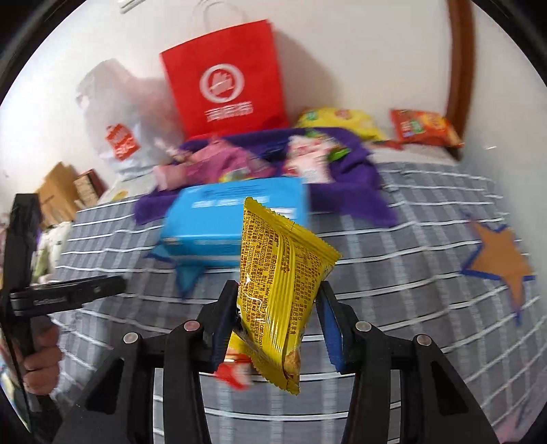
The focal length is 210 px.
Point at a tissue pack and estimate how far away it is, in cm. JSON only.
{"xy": [219, 219], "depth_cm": 20.0}
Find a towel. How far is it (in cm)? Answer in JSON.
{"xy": [345, 191], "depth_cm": 24.0}
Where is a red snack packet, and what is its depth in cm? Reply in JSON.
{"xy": [234, 372], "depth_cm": 13.3}
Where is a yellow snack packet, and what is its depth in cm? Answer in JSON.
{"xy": [280, 280], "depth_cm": 8.8}
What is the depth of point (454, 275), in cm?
17.1
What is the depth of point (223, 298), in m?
0.096
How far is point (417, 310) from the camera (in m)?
0.162
